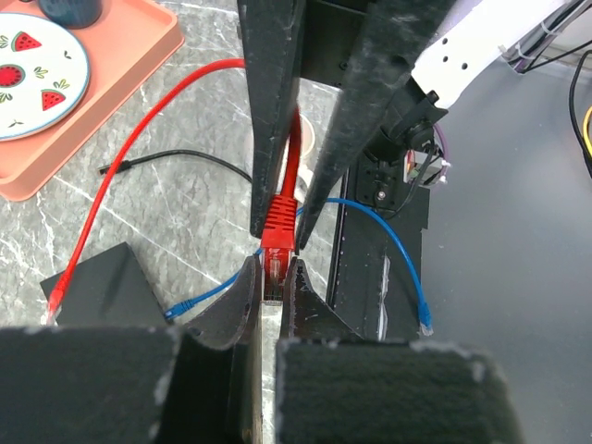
Is the point at 186,89 less than 9in from the camera? Return a boolean.
Answer: false
Kindly provide the distance between the point at 45,304 and the point at 142,253.
Answer: 4.7in
What is the depth value of the point at 549,158?
Answer: 23.9in
